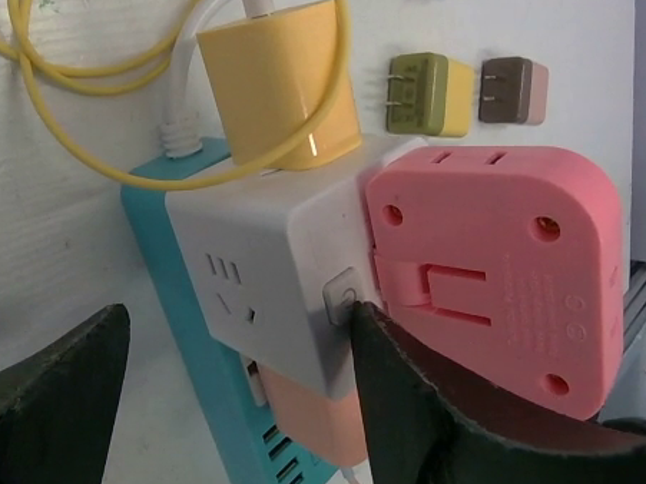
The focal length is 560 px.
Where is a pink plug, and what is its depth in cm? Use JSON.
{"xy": [499, 241], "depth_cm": 11.9}
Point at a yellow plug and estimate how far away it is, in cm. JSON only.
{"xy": [267, 63], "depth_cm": 14.2}
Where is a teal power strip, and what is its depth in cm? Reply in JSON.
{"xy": [270, 467], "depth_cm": 22.2}
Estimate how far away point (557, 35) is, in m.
0.42
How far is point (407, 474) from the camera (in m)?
0.10
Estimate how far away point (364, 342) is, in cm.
13.1
